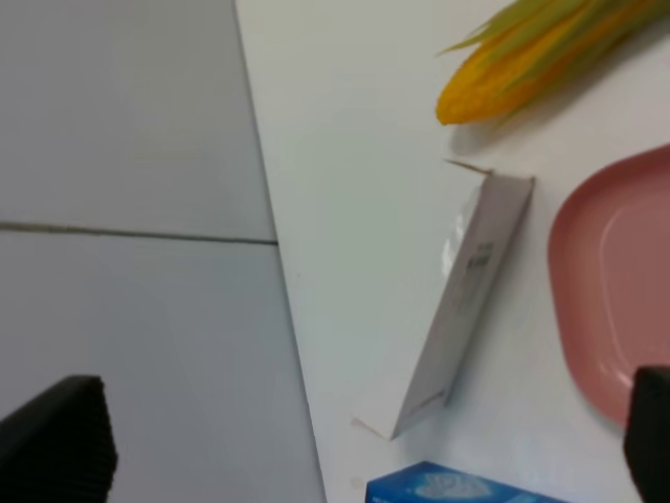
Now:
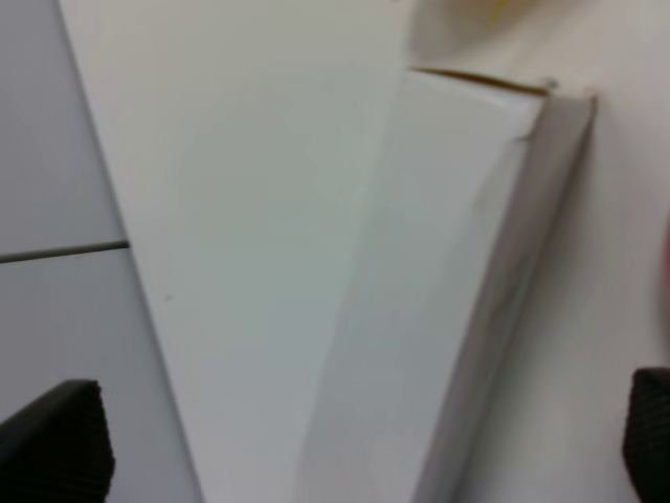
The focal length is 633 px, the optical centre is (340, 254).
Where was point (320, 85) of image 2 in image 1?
[402, 160]
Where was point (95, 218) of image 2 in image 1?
[258, 225]
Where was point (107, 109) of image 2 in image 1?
[270, 162]
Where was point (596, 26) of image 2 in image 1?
[539, 146]
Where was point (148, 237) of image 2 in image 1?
[287, 240]
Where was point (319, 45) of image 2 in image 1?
[404, 139]
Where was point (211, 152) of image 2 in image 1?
[334, 192]
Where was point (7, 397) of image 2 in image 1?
[212, 314]
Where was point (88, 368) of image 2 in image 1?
[249, 309]
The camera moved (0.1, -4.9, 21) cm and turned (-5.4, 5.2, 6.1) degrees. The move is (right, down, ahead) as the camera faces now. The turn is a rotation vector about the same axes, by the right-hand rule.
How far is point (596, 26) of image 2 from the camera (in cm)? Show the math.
In image 1: (539, 146)
Lens distortion: small
Corrected for the turn = (539, 146) rotated by (5.4, -5.2, -6.1) degrees = (466, 69)
Parallax in x = 466 − 596 = -130 px
Pixels from centre = 466 − 340 = 126 px
Depth = (focal length × move right − pixels from centre × move ahead) ÷ parallax = (633 × 0.1 − 126 × 21) ÷ (-130) = (63.3 − 2646) ÷ (-130) = -2582.7 ÷ (-130) = 19.9 cm
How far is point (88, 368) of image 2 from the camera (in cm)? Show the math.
In image 1: (249, 309)
Lens distortion: small
Corrected for the turn = (249, 309) rotated by (5.4, -5.2, -6.1) degrees = (193, 262)
Parallax in y = 262 − 368 = -106 px
Pixels from centre = 262 − 254 = 8 px
Depth = (focal length × move down − pixels from centre × move ahead) ÷ parallax = (633 × (-4.9) − 8 × 21) ÷ (-106) = (-3101.7 − 168) ÷ (-106) = -3269.7 ÷ (-106) = 30.8 cm
